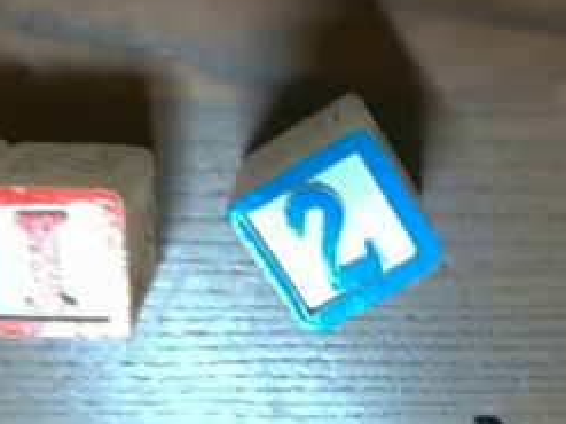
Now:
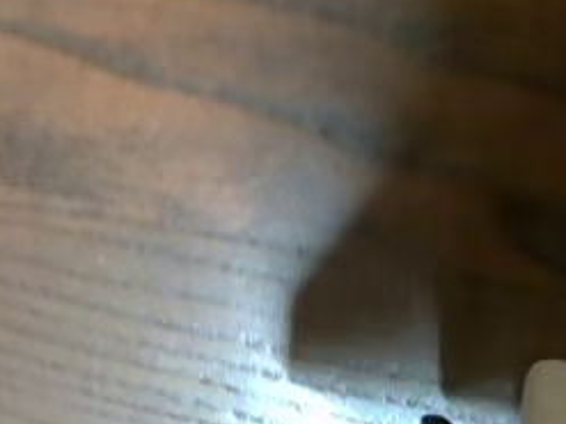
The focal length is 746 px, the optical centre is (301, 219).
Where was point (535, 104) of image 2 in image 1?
out of view
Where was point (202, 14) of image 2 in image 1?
out of view
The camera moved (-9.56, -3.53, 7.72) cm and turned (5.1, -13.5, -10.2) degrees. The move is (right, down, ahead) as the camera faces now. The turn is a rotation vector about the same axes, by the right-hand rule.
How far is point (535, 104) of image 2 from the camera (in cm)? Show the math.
Same point in image 1: out of view, so can't triangulate
Depth by eye ≈ 9.5 cm
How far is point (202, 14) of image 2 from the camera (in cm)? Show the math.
Same point in image 1: out of view, so can't triangulate
Depth by eye ≈ 10.4 cm
